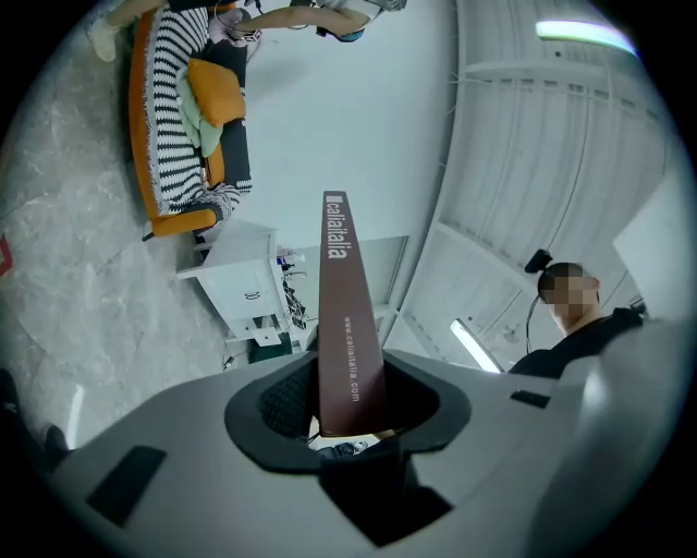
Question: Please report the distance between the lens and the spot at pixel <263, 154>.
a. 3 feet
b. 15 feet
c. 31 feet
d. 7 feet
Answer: a

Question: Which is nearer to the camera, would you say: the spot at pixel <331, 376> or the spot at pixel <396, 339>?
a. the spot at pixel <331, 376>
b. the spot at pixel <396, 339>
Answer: a

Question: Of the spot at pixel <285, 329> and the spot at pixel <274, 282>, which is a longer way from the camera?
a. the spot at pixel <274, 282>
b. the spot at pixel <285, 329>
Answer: b

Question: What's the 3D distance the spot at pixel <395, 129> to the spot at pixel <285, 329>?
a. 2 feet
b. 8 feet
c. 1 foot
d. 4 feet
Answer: b

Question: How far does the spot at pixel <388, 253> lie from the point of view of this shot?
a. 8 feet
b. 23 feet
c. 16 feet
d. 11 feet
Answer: a

